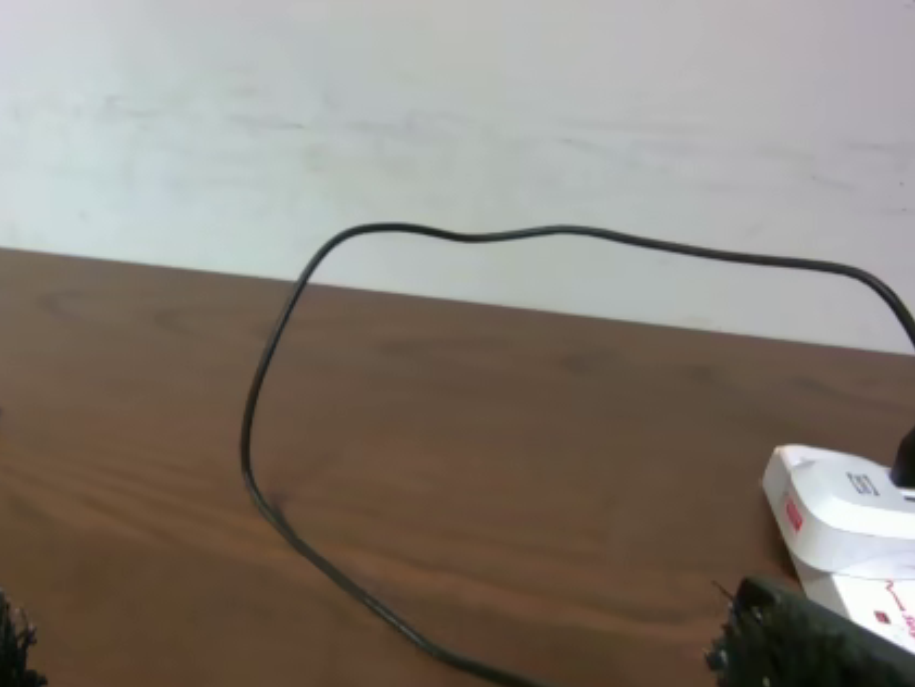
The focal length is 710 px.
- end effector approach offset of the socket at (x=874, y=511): 17cm.
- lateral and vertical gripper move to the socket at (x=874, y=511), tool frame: Right: 22cm and down: 10cm.
